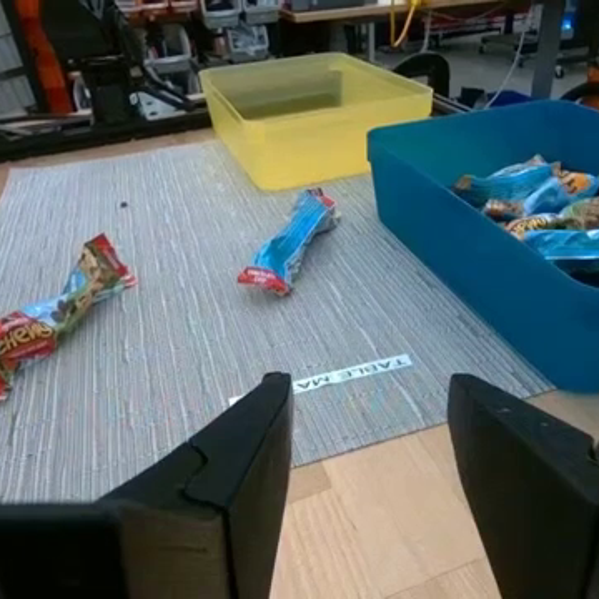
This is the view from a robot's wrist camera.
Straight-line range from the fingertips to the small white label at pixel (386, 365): 0.187 meters.
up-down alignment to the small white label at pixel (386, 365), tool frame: Down by 0.079 meters.
